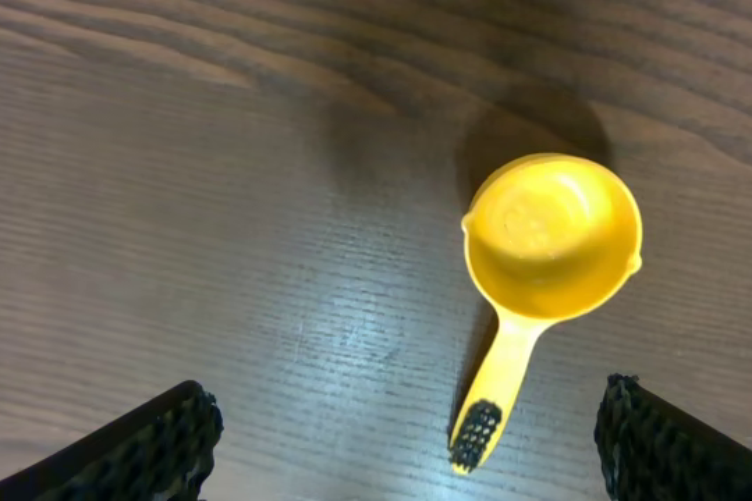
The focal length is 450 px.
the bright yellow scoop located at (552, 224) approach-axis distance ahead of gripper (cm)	10.6
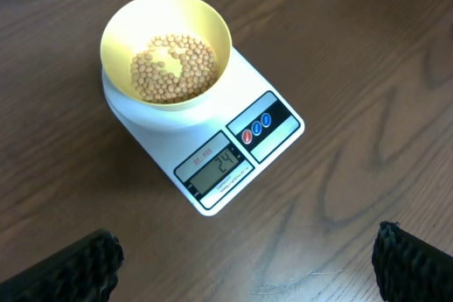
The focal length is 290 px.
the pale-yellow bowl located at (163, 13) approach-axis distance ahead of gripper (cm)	24.7
